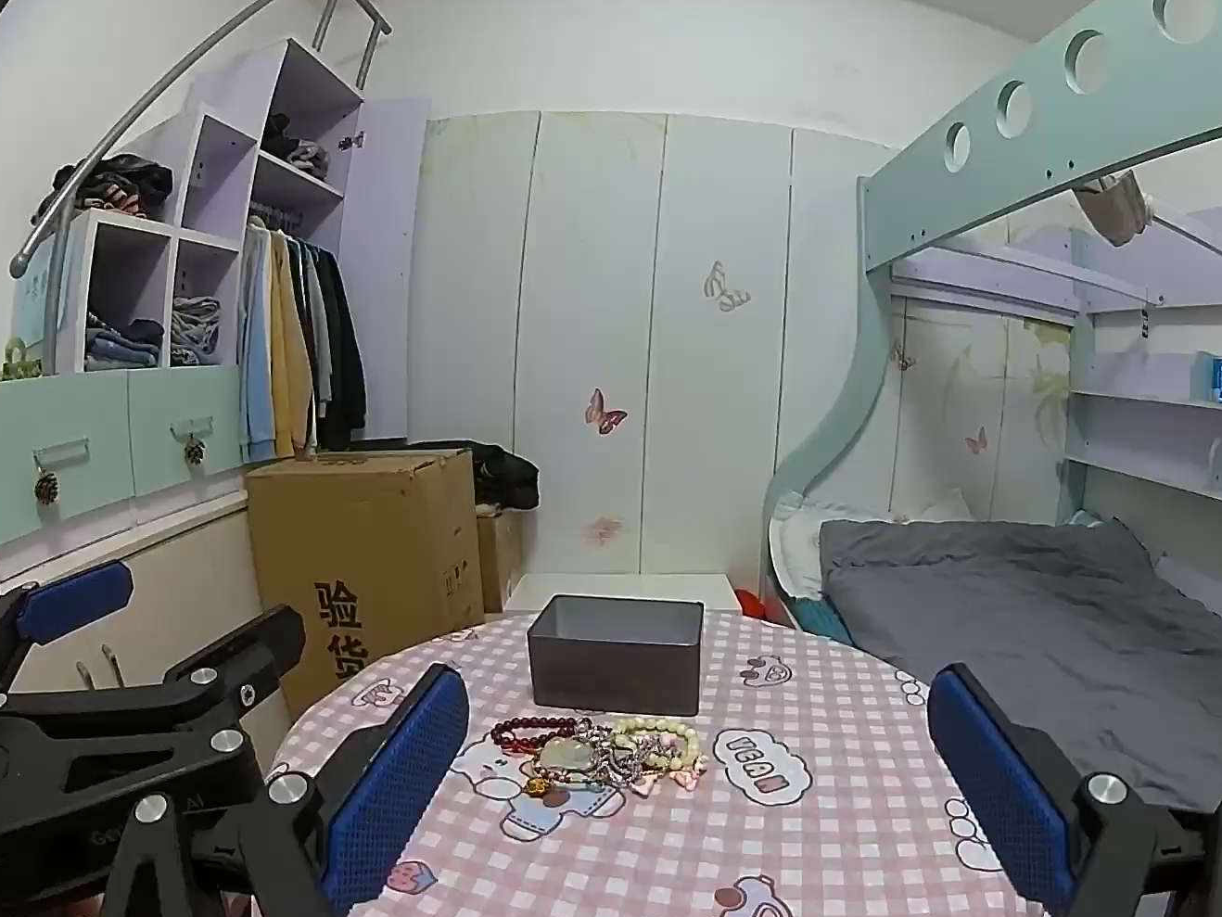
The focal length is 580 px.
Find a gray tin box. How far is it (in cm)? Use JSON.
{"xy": [598, 655], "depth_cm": 44.5}
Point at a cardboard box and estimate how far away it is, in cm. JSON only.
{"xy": [366, 545], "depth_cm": 95.6}
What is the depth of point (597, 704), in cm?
45.5
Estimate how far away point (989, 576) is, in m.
1.324
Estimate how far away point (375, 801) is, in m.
0.069
